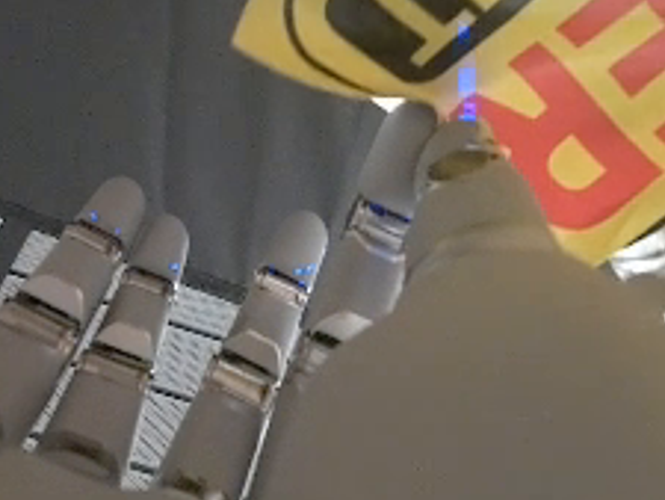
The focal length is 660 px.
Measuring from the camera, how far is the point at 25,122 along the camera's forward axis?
2.422ft

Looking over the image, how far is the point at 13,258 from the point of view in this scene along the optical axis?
5.111 feet

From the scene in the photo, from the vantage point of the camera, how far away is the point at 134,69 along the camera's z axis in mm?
675

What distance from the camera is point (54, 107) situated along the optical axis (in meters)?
0.72

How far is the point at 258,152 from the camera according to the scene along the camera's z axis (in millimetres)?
715

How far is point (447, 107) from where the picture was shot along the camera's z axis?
0.474 feet

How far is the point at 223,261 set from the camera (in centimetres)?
82.1

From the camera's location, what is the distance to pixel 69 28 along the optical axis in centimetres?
65.9

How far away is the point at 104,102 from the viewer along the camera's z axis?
704 millimetres
